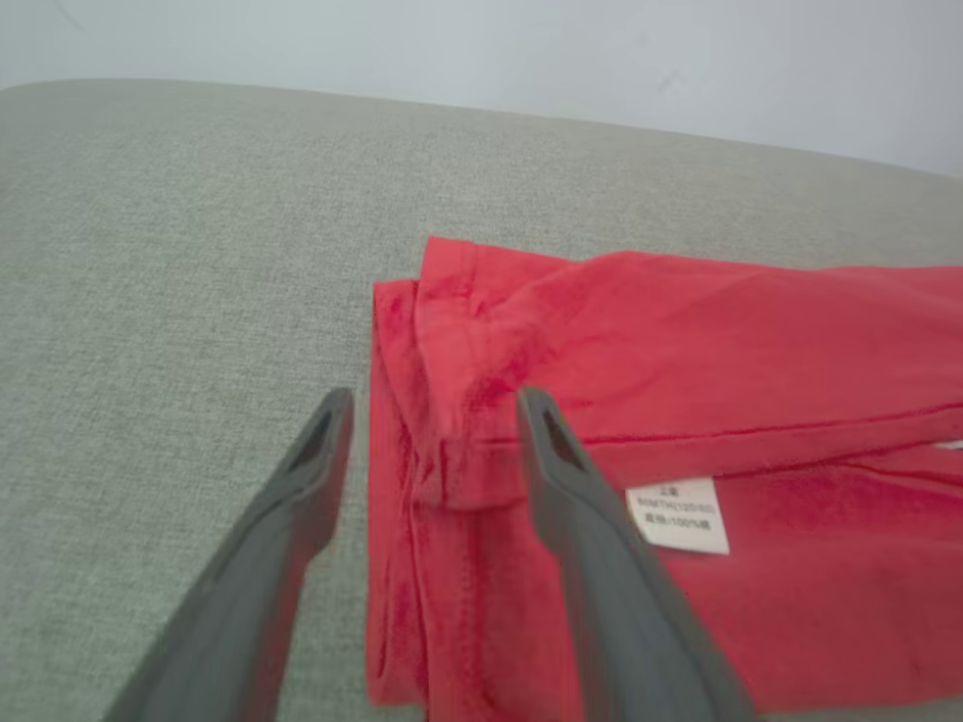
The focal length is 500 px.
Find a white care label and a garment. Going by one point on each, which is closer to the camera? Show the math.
White care label: at (671, 507), depth ≈ 13.1 cm
Garment: at (780, 381), depth ≈ 15.6 cm
Compare the depths: 13.1 < 15.6
Closer: white care label
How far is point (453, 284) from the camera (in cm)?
16.8
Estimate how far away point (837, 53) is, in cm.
45.4
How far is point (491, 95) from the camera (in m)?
0.49
